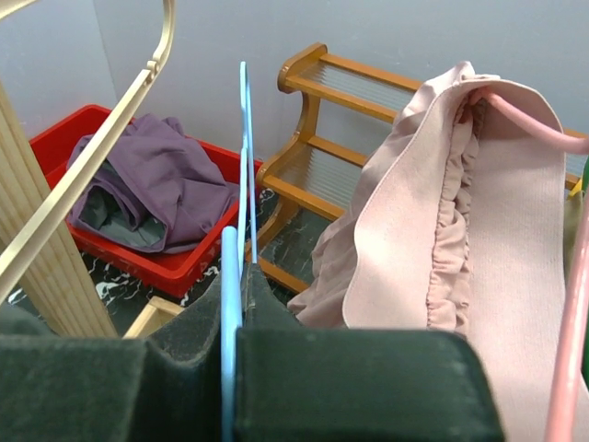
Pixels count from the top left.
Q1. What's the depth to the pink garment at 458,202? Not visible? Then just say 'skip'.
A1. 8.0 in

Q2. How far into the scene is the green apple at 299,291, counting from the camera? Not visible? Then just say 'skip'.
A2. skip

